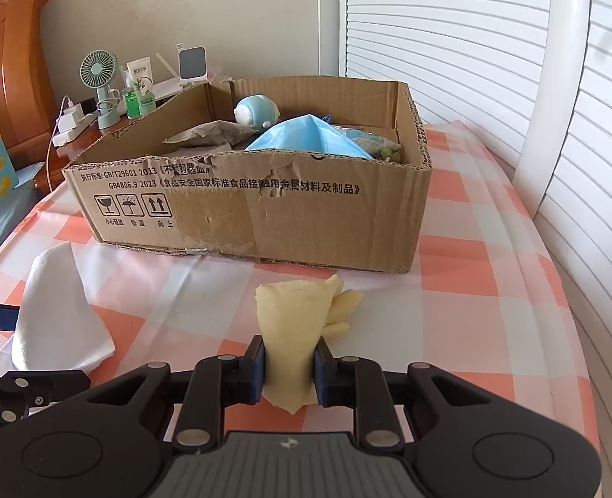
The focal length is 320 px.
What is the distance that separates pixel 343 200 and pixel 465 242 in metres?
0.118

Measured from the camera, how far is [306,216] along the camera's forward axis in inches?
6.95

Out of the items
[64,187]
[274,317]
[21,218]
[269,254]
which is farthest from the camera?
[21,218]

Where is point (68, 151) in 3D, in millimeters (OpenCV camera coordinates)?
(-546, -237, 574)

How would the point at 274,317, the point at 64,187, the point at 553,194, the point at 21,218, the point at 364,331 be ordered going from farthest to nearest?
1. the point at 21,218
2. the point at 64,187
3. the point at 553,194
4. the point at 364,331
5. the point at 274,317

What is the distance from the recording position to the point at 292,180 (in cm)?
16.4

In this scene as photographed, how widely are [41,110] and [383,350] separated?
912mm

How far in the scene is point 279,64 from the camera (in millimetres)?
865

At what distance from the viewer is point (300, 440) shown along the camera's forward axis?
0.058 meters

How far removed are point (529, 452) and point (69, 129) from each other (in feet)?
2.989

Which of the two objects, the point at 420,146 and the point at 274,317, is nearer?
the point at 274,317

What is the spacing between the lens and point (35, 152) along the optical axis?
59.7cm

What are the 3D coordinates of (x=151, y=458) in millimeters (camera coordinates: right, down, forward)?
(-30, 40, 47)

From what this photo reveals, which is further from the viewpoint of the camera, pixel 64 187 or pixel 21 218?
pixel 21 218

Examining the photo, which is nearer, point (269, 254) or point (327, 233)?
point (327, 233)

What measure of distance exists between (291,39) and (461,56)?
0.607m

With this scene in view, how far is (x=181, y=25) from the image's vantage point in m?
0.705

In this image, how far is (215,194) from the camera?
178 mm

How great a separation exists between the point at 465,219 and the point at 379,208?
4.93 inches

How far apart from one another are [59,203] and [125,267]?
0.177 metres

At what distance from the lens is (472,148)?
0.360 metres

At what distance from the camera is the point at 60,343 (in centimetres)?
13.5

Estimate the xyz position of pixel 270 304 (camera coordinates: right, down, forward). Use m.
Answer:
(-0.016, 0.025, 0.145)
